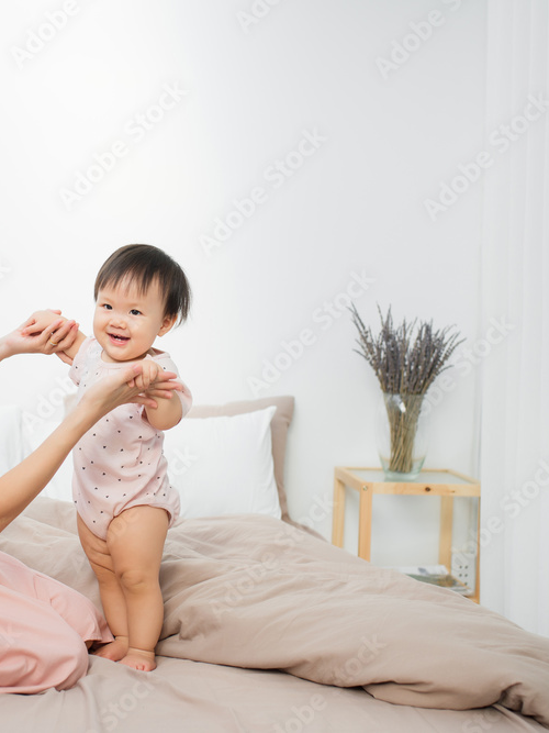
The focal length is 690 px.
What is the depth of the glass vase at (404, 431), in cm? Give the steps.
Edge pixels: (401, 393), (401, 481)
Physical span ~ 33.7 cm
Apparent span = 481 - 393 = 88 px
Depth = focal length * physical span / apparent span = 690 * 33.7 / 88 = 264.2 cm
